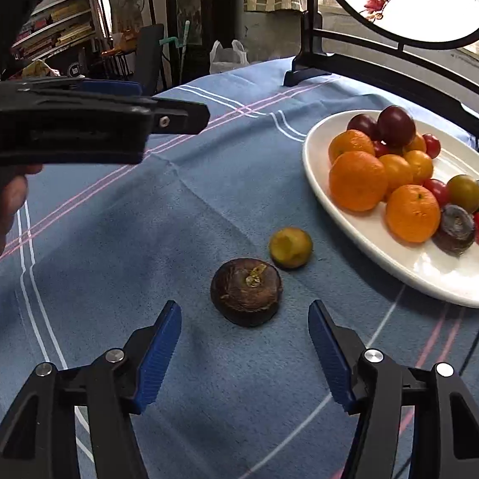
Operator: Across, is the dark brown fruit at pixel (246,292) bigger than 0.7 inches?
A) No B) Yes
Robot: B) Yes
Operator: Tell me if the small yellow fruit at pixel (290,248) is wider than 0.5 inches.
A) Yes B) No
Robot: A) Yes
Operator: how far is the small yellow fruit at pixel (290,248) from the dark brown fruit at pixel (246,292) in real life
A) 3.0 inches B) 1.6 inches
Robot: B) 1.6 inches
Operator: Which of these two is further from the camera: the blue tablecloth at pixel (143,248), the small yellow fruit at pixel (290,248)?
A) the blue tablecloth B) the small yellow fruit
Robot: A) the blue tablecloth
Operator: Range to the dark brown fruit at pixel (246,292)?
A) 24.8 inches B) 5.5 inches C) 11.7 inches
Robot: B) 5.5 inches
